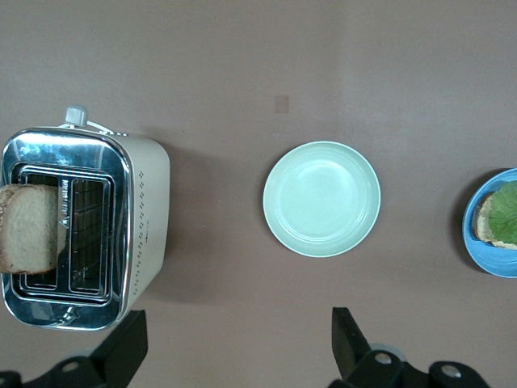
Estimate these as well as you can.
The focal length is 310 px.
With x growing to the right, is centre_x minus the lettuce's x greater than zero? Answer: No.
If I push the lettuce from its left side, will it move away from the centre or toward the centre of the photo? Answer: Away from the centre.
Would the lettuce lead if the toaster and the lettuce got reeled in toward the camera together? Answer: No.
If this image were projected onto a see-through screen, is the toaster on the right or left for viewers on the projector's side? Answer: Left.
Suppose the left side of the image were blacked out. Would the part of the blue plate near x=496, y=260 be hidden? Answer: No.
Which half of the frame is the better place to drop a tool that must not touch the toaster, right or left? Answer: Right.
